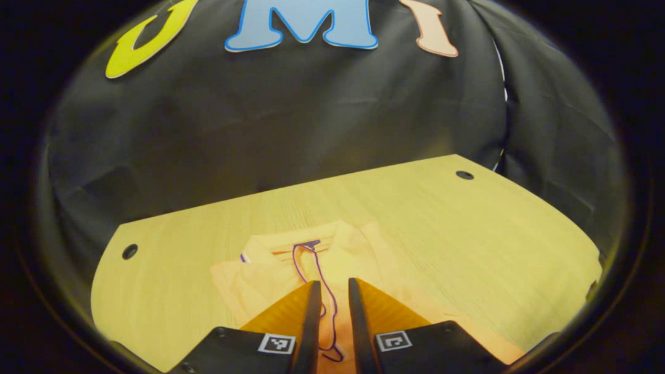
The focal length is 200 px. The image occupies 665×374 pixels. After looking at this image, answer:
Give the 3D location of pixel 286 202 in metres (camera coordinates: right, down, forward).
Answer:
(-0.092, 0.034, 0.386)

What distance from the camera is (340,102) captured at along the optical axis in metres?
0.399

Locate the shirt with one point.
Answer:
(280, 278)

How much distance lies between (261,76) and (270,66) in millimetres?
29

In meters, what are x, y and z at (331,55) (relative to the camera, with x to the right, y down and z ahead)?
(-0.001, -0.312, 0.325)

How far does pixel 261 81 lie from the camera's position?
31.2cm

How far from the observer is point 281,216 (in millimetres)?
344

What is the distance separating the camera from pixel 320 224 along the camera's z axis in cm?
31.8

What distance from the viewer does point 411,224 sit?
30.1 centimetres

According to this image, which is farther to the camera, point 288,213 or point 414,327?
point 288,213

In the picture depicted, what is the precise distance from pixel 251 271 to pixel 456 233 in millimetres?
314

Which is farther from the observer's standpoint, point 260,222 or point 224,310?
point 260,222

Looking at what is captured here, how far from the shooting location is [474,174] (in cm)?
45.7

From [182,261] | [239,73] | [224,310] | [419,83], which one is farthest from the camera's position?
[419,83]

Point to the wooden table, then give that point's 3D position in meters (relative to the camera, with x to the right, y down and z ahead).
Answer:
[459, 234], at (0.210, 0.085, 0.266)

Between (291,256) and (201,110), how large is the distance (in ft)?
1.177

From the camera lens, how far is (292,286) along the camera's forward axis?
7.85 inches

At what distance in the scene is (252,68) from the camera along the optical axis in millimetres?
290

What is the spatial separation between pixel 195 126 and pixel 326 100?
0.933 ft
